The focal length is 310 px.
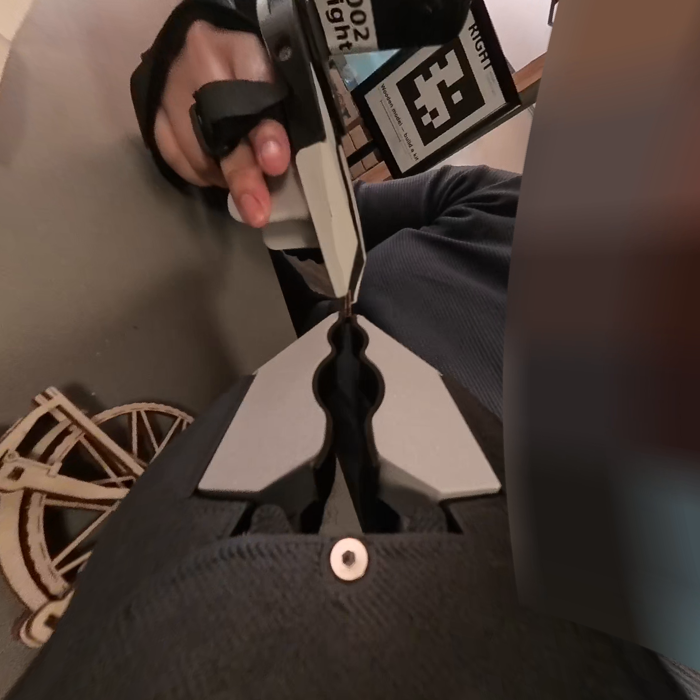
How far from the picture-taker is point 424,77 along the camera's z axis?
0.702 m

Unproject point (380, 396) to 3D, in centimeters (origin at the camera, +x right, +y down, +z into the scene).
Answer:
(1.0, 1.5, 9.7)

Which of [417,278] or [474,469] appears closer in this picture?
[474,469]

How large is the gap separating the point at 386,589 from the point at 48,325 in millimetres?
134

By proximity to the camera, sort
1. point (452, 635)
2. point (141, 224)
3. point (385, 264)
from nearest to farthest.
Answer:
point (452, 635), point (141, 224), point (385, 264)

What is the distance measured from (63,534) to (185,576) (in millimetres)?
73

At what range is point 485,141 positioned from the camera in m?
3.078

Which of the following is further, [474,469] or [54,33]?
[54,33]

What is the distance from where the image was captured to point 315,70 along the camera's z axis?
0.494 ft

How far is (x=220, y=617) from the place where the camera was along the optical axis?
44 mm

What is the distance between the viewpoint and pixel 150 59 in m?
0.155

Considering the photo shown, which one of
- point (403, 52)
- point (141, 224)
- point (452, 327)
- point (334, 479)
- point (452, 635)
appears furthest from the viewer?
point (403, 52)

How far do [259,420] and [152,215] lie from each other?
0.520ft

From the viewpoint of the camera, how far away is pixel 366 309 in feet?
1.017

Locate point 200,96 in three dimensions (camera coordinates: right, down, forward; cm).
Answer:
(-6.1, -10.4, 12.8)

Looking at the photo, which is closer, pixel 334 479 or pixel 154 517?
pixel 154 517

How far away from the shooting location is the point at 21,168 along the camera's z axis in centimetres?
12.3

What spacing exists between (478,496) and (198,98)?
174 mm

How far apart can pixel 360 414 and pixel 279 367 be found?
0.184 meters

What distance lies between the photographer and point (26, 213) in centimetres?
11.8

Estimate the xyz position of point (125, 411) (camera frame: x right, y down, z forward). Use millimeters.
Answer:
(-81, 22, 113)

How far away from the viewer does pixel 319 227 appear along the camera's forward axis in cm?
13.9

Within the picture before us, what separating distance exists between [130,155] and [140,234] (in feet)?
0.185
